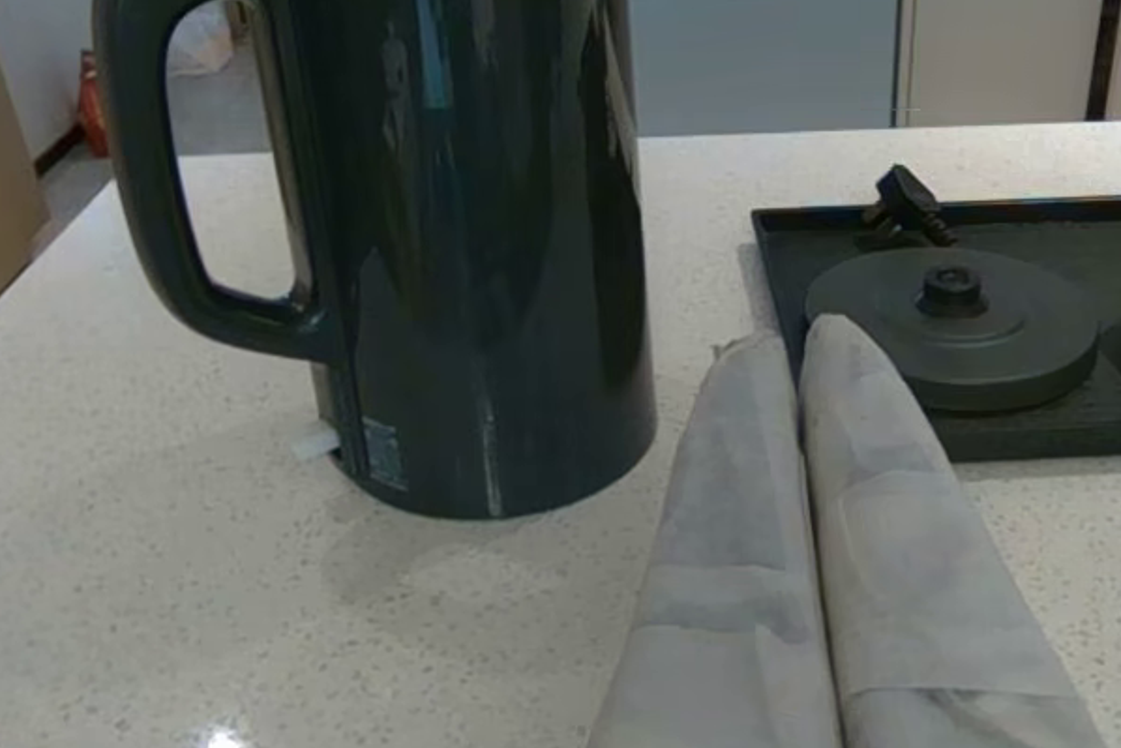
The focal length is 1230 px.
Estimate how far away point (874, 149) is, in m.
0.824
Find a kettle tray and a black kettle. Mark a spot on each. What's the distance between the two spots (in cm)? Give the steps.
Kettle tray: at (1054, 428), depth ≈ 51.1 cm
Black kettle: at (458, 180), depth ≈ 41.7 cm
Offset in the image plane ≈ 24.6 cm
Depth offset = 51.1 - 41.7 = 9.4 cm
Straight-line distance = √(offset in the image plane² + depth offset²) = √(24.6² + 9.4²) = 26.3 cm
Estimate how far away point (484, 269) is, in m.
0.435
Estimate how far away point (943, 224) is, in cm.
70.5
